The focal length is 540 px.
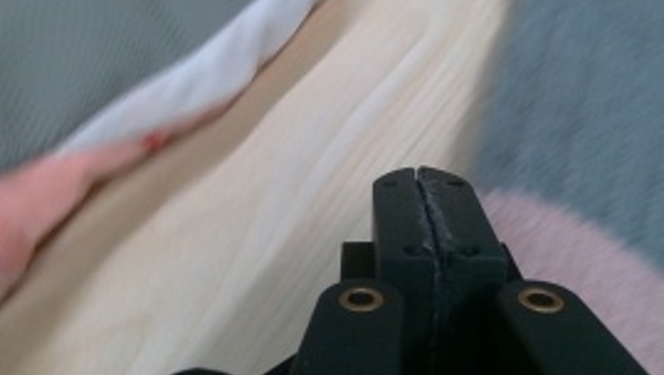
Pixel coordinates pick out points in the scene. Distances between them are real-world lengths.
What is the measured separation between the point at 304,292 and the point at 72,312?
0.057m

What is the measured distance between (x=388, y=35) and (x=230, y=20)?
50 millimetres

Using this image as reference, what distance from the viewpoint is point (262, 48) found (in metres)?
0.146

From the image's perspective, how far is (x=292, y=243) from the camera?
141 millimetres

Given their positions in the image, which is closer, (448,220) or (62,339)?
(448,220)

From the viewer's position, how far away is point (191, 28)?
0.139 metres

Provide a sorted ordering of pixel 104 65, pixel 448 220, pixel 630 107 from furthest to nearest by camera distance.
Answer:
1. pixel 630 107
2. pixel 104 65
3. pixel 448 220

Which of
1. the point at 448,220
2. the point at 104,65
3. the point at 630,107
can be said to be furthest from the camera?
the point at 630,107

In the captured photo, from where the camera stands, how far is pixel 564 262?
134 mm

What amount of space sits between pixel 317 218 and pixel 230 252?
0.078 ft

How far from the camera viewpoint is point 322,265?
0.138m

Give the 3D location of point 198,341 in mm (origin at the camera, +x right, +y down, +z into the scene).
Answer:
(-32, 37, 133)

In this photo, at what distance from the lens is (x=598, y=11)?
0.534 feet

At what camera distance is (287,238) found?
0.463ft

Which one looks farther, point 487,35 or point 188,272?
point 487,35

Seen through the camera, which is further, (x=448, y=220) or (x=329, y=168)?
(x=329, y=168)

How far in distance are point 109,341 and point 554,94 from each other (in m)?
0.136

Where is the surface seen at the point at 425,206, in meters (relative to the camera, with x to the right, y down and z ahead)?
(0.017, 0.003, 0.096)

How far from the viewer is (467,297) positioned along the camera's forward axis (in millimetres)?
79

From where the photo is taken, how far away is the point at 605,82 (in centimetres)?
15.3

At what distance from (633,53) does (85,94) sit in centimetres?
15.3

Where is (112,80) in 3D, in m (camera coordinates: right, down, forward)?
(-0.051, -0.025, 0.129)
